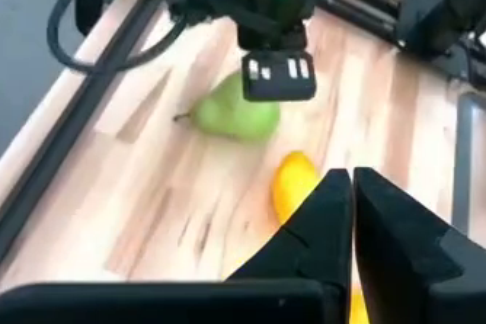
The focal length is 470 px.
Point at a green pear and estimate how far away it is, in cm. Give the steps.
Location: (230, 116)
Edge pixels: (209, 92), (265, 139)
Apparent size = √((265 − 209)² + (139 − 92)²) = 73 px
True size ≈ 7.5 cm
Distance = focal length × true size / apparent size = 470 × 7.5 / 73 = 48.3 cm
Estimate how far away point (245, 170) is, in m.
0.500
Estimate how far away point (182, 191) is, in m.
0.462
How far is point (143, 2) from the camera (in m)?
0.537
